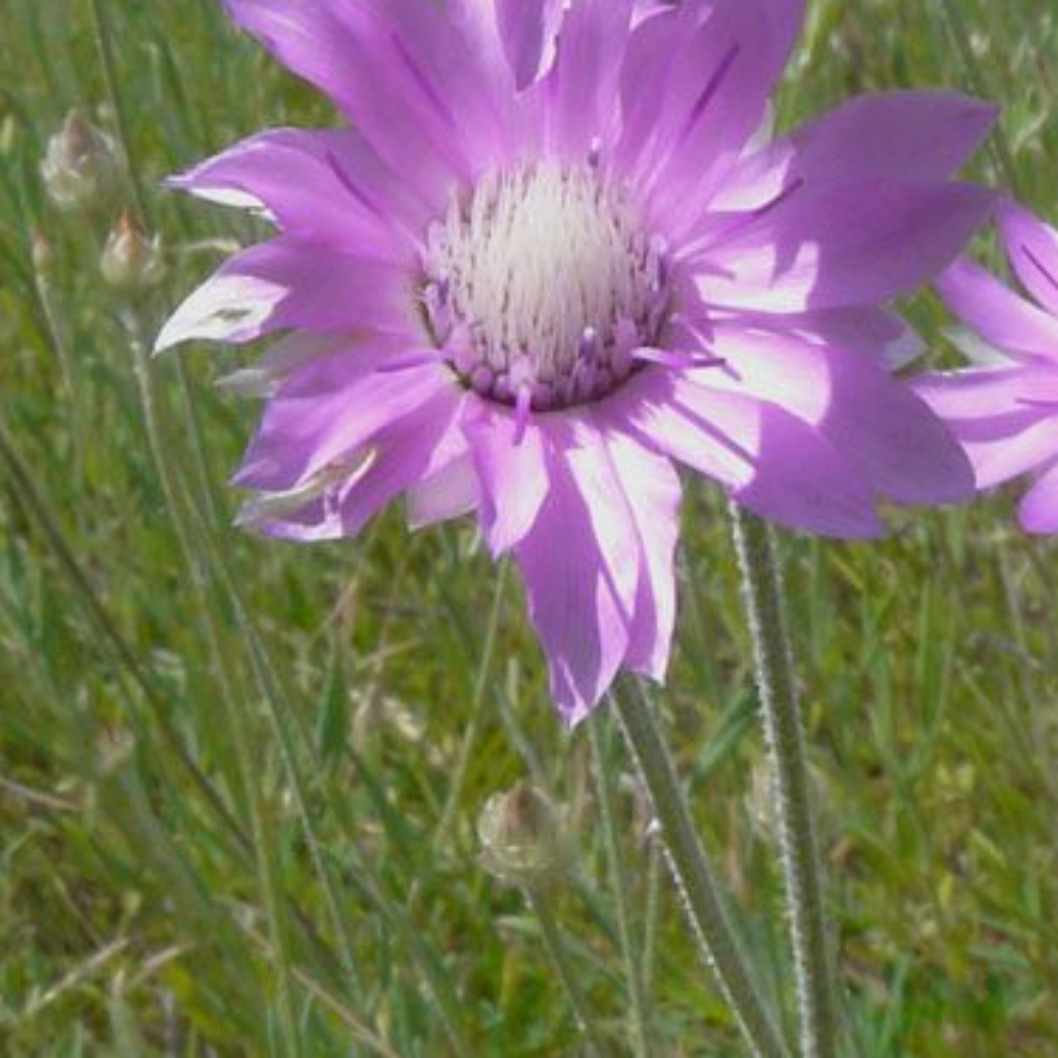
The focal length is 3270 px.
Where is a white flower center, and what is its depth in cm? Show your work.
Pixel: (545, 283)
Endpoints: (452, 368), (636, 204)
Size in the image = √((636 - 452)² + (368 - 204)²) = 246 px
Physical size ≈ 1.1 cm
Distance = focal length · physical size / size in the image = 3270 · 1.1 / 246 = 14.6 cm
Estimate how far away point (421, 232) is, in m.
0.153
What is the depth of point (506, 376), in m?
0.147
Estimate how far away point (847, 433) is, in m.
0.134
